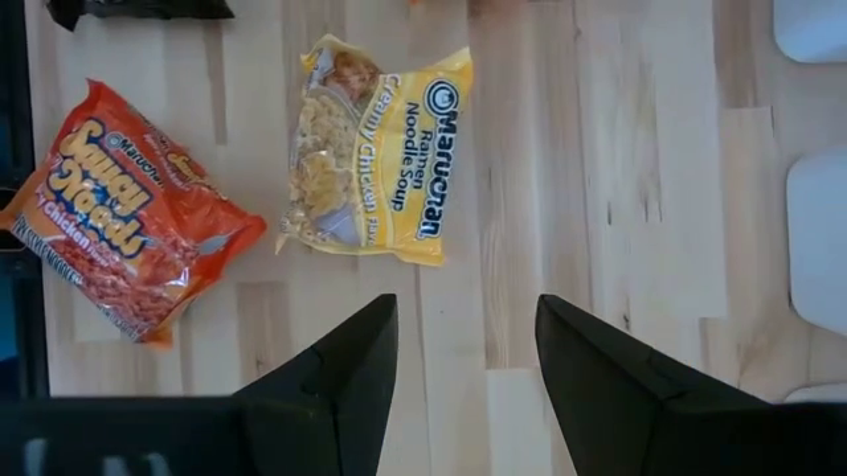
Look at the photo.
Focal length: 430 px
Suppose the picture is mirrored left-to-right. Is the yellow packet near [372, 159] then to the right or left of the red-orange packet near [119, 212]?
A. left
B. right
A. left
Which of the red-orange packet near [119, 212] or the yellow packet near [372, 159] would come nearer the other if slid leftward in the camera's view?
A. the yellow packet
B. the red-orange packet
A. the yellow packet
